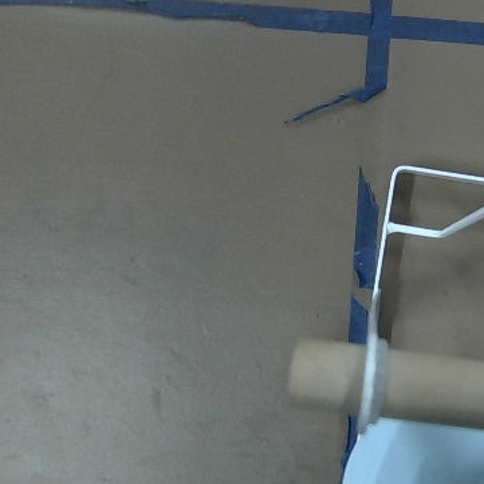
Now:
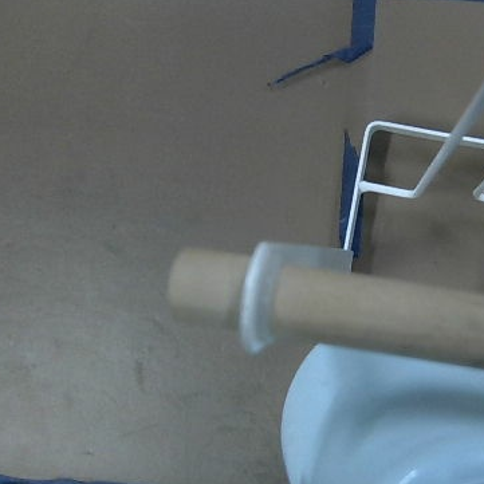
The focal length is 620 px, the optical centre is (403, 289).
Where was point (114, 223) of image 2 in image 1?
[132, 255]
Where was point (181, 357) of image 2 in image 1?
[199, 385]
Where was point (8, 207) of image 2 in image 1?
[25, 238]
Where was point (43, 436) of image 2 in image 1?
[60, 464]
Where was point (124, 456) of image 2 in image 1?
[141, 483]
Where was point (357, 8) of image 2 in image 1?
[371, 51]
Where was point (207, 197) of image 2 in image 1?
[224, 230]
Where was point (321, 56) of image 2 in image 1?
[336, 95]
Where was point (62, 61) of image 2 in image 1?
[80, 95]
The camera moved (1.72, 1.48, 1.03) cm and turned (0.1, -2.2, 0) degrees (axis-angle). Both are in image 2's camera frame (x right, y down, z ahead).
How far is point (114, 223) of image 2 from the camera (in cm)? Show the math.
In image 1: (132, 255)
Lens distortion: small
With the camera's turn undone = (132, 255) rotated by (-0.1, 2.2, 0) degrees = (160, 257)
Shift in x = 160 - 114 = 46 px
Pixels from centre = 160 - 403 = -243 px
Depth = (focal length × move right - pixels from centre × move ahead) / shift = (620 × 1.72 - (-243) × 1.03) / 46 = (1066.4 - (-250.29)) / 46 = 1316.69 / 46 = 28.6 cm
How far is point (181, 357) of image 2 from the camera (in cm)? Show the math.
In image 1: (199, 385)
Lens distortion: small
With the camera's turn undone = (199, 385) rotated by (-0.1, 2.2, 0) degrees = (225, 385)
Shift in x = 225 - 181 = 44 px
Pixels from centre = 225 - 403 = -178 px
Depth = (focal length × move right - pixels from centre × move ahead) / shift = (620 × 1.72 - (-178) × 1.03) / 44 = (1066.4 - (-183.34)) / 44 = 1249.74 / 44 = 28.4 cm
